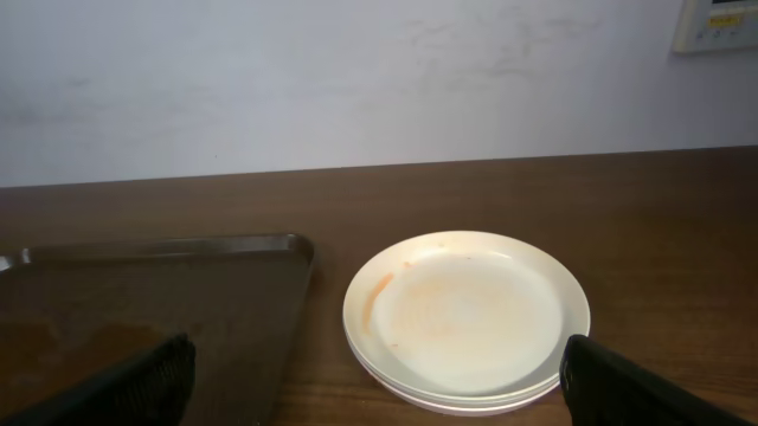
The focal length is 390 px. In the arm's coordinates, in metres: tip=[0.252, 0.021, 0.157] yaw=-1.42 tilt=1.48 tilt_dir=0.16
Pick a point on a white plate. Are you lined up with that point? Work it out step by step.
White plate: at (467, 308)
Going straight down, the gripper lands: below the image
Offset right in the image: about 0.059 m
Offset up in the image: about 0.178 m
Image right, in the arm's axes = (cos(yaw), sin(yaw)) = (cos(-1.42), sin(-1.42)) = (0.150, -0.989)
Image up, in the arm's axes = (-sin(yaw), cos(yaw)) = (0.989, 0.150)
Move = offset right * image right + offset up * image up = 0.059 * (0.150, -0.989) + 0.178 * (0.989, 0.150) = (0.185, -0.032) m
Target = tip + move = (0.252, 0.021) + (0.185, -0.032) = (0.437, -0.011) m
Length of the move = sqrt(0.185^2 + (-0.032)^2) = 0.188 m
Lined up (within 0.02 m)? 0.188 >= 0.02, so no
